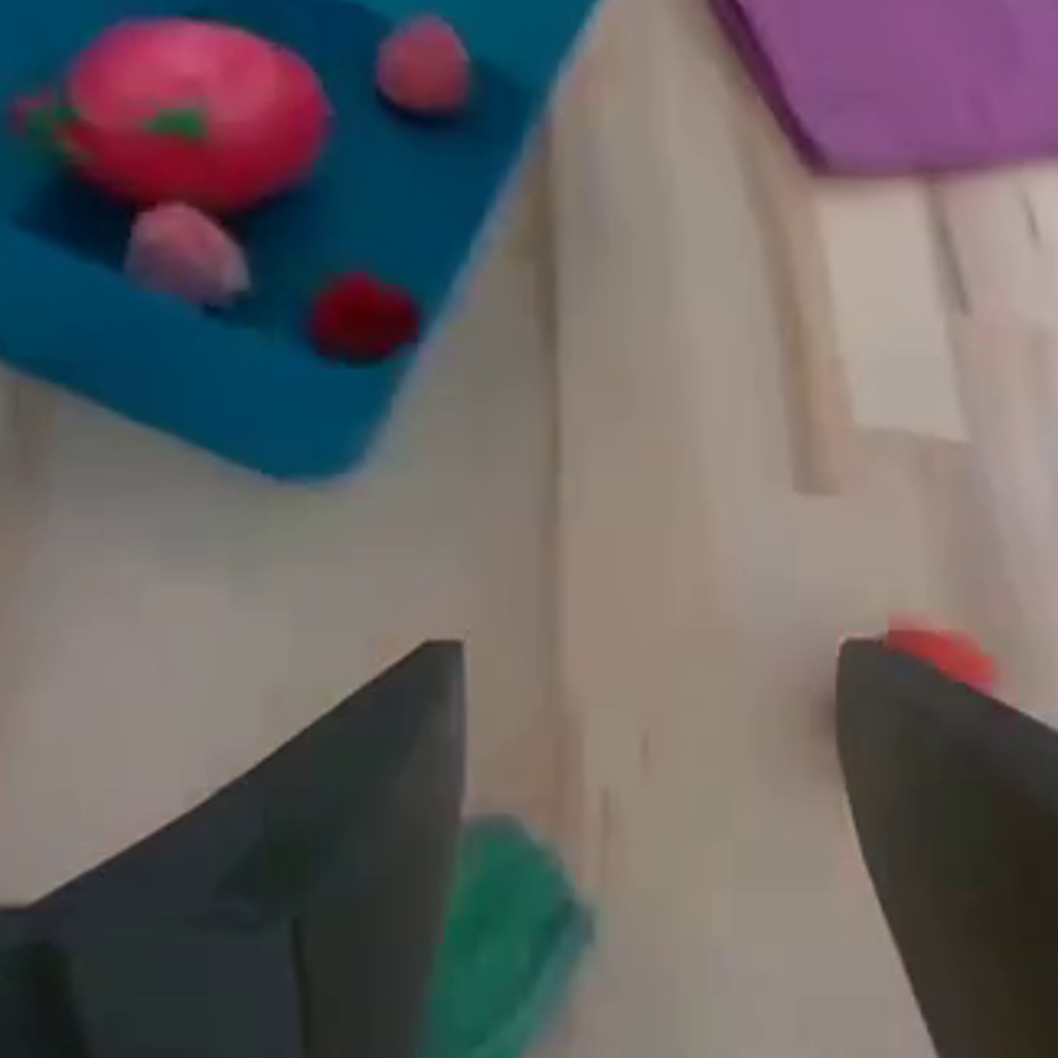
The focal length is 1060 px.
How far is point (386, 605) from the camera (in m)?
0.255
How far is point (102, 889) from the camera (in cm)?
5.7
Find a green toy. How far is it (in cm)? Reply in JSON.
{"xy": [520, 925], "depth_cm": 20.3}
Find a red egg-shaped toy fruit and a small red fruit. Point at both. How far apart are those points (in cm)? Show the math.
Red egg-shaped toy fruit: pixel (187, 115), depth: about 25.0 cm
Small red fruit: pixel (367, 318), depth: about 27.1 cm
Offset across the image: about 6.0 cm
Depth offset = 27.1 - 25.0 = 2.1 cm
Total distance = sqrt(offset across the image^2 + depth offset^2) = sqrt(6.0^2 + 2.1^2) = 6.4 cm
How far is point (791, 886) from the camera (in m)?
0.253
